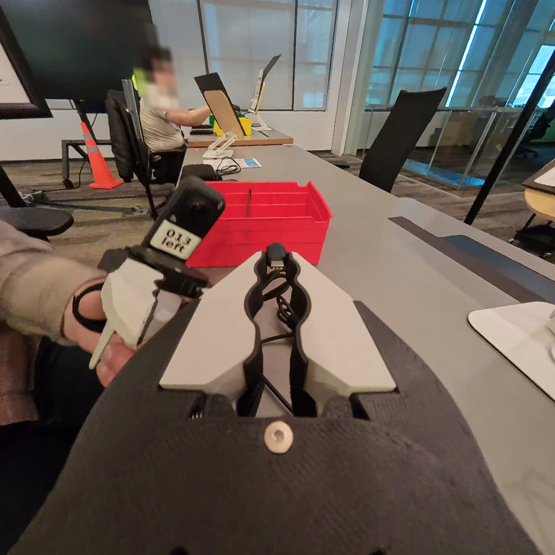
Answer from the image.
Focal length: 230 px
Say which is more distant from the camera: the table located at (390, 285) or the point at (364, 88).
point at (364, 88)
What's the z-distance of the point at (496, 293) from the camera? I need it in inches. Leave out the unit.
15.3
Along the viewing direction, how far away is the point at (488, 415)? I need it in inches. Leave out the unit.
9.4
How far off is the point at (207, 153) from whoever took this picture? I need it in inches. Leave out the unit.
55.7
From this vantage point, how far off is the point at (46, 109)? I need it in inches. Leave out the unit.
18.6
